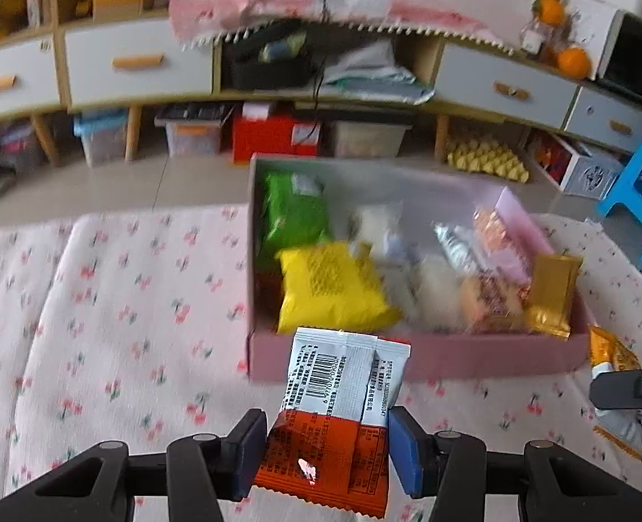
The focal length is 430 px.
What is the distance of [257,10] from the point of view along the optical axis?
2.728 feet

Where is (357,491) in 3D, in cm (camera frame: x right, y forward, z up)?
(1.2, 12.2, -7.3)

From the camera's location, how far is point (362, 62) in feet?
3.26

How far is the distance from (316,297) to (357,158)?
1011mm

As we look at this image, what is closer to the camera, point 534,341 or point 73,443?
point 73,443

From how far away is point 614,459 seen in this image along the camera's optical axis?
0.22 metres

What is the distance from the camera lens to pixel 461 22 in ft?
3.10

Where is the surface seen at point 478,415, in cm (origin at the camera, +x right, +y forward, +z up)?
(10.1, 24.6, -9.7)

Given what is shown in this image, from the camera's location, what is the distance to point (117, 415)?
0.692 ft

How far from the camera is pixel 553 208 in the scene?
1.17m

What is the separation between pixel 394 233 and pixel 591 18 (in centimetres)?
122.3

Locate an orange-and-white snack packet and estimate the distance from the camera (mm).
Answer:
(338, 417), 144 mm

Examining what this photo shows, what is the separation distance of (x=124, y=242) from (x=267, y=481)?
25.8cm

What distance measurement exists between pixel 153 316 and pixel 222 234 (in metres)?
0.10

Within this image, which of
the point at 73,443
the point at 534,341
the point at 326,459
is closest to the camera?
the point at 326,459

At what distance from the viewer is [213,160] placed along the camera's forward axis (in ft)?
3.56

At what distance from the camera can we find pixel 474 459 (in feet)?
0.27

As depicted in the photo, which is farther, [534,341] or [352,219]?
[352,219]
